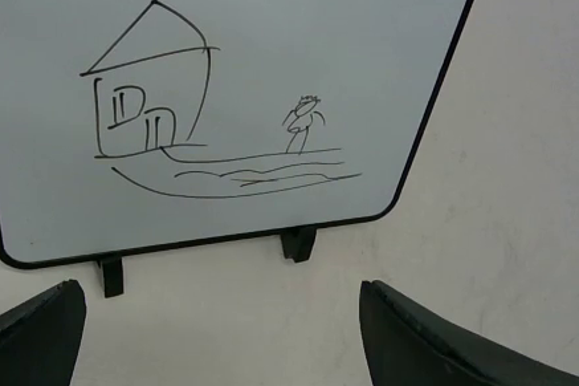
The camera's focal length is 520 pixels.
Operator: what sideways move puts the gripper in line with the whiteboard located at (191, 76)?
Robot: Should be 1.0 inches left.
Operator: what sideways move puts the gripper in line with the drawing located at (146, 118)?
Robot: Should be 2.0 inches left.
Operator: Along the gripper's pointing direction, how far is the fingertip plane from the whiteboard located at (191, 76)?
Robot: Something like 6.7 inches.
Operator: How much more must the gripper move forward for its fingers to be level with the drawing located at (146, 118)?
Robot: The drawing located at (146, 118) is 6.1 inches ahead.
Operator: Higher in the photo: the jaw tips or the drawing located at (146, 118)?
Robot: In the photo, the drawing located at (146, 118) appears higher than the jaw tips.
